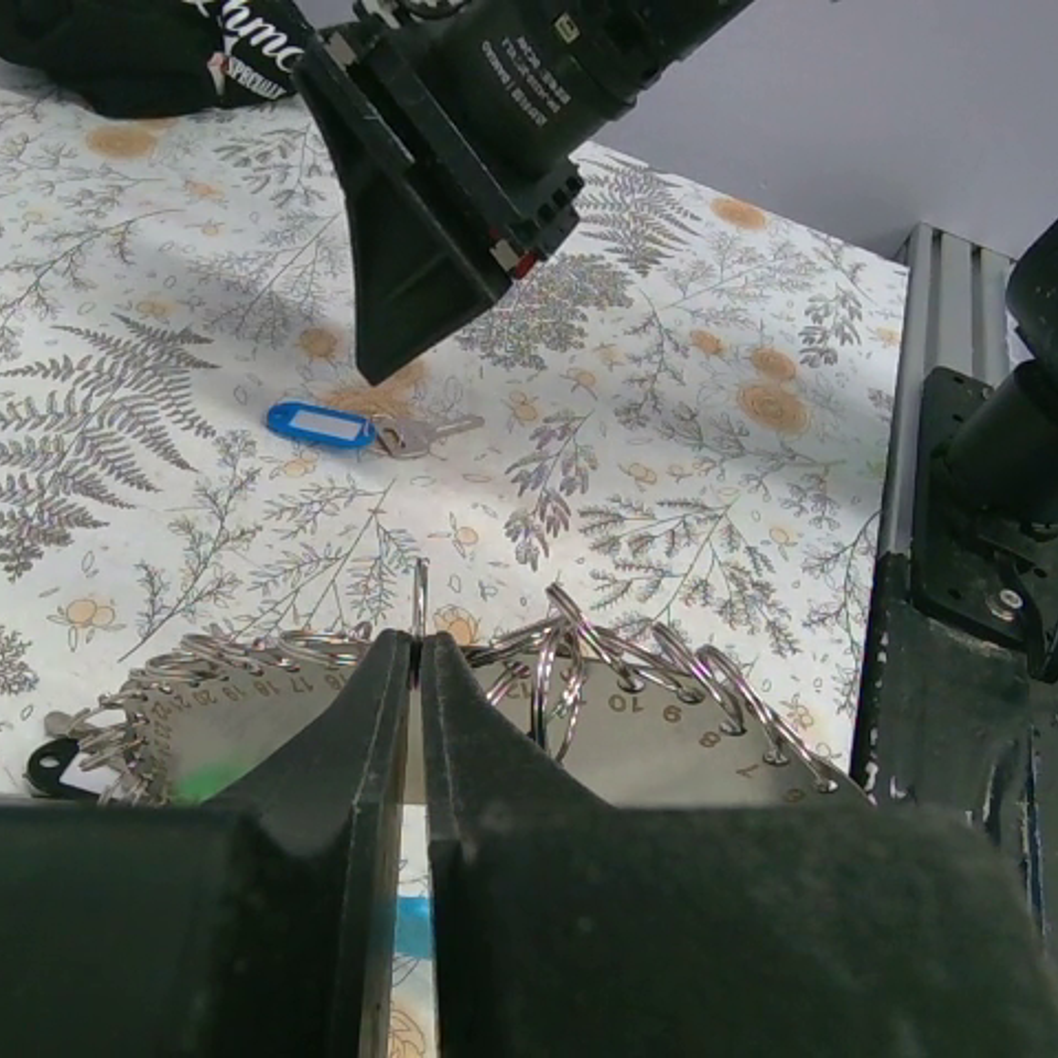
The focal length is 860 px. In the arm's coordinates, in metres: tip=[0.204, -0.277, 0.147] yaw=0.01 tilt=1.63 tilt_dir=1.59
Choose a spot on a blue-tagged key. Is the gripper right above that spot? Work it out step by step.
Blue-tagged key: at (298, 419)
Spot straight below the gripper: (328, 919)
Offset right in the image: about -0.030 m
Offset up in the image: about 0.202 m
Image right, in the arm's axes = (cos(yaw), sin(yaw)) = (cos(0.01), sin(0.01)) = (1.000, 0.010)
Image up, in the arm's axes = (-sin(yaw), cos(yaw)) = (-0.010, 1.000)
Move = offset right * image right + offset up * image up = -0.030 * (1.000, 0.010) + 0.202 * (-0.010, 1.000) = (-0.032, 0.202) m
Goal = tip + move = (0.204, -0.277) + (-0.032, 0.202) = (0.172, -0.075) m
Distance to move = sqrt((-0.032)^2 + 0.202^2) = 0.205 m
Lined up (within 0.02 m)? 0.205 >= 0.02, so no
